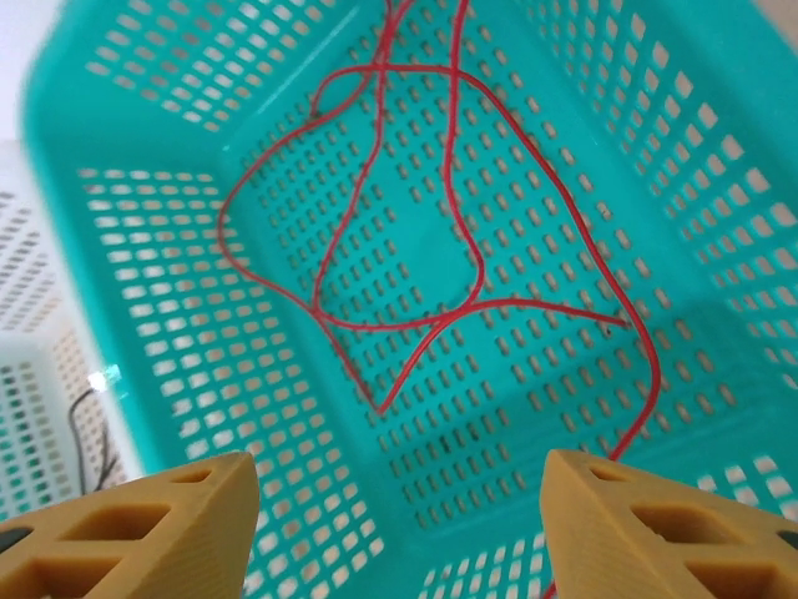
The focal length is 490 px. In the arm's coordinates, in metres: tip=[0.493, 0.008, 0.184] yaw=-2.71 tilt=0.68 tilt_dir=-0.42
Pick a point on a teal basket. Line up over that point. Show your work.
Teal basket: at (657, 102)
Going straight down, the gripper lands at: (557, 376)
Error right in the image ≈ 0.044 m
Error up in the image ≈ 0.095 m
Image right, in the arm's axes = (cos(yaw), sin(yaw)) = (cos(-2.71), sin(-2.71)) = (-0.908, -0.418)
Image up, in the arm's axes = (-sin(yaw), cos(yaw)) = (0.418, -0.908)
Move = error right × image right + error up × image up = 0.044 × (-0.908, -0.418) + 0.095 × (0.418, -0.908) = (0.000, -0.105) m
Target = tip + move = (0.493, 0.008) + (0.000, -0.105) = (0.493, -0.097) m
Distance to move = √(0.000² + (-0.105)²) = 0.105 m
Lined up already (within 0.02 m)? 0.105 ≥ 0.02, so no
